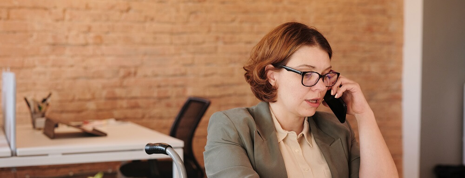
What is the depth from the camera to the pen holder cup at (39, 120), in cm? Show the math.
Edge pixels: (38, 113), (38, 129)
Actual span across the line of sight: about 11.1 cm
Span in the image = 129 - 113 = 16 px
Focal length: about 480 px
Distance from the camera = focal length * actual span / span in the image = 480 * 11.1 / 16 = 333.0 cm
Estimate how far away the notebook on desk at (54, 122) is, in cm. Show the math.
Edge pixels: (44, 121), (106, 135)
Actual span across the line of sight: about 37.4 cm
Span in the image = sqrt((106 - 44)^2 + (135 - 121)^2) = 64 px
Distance from the camera = focal length * actual span / span in the image = 480 * 37.4 / 64 = 280.5 cm
